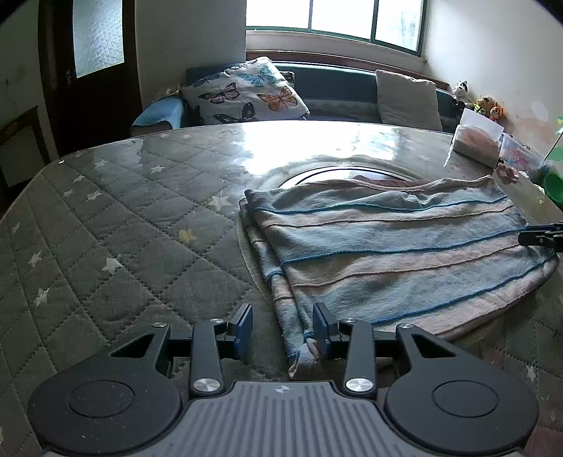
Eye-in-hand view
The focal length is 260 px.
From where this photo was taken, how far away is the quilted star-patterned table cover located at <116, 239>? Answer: Looks like 23 cm.
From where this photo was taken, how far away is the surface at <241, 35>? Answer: Looks like 136 cm.
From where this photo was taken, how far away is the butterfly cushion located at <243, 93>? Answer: Looks like 126 cm.
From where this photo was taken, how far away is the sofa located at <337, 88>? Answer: Looks like 161 cm.
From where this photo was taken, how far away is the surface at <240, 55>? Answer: Looks like 146 cm.
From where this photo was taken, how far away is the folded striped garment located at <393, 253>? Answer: Looks like 23 cm.
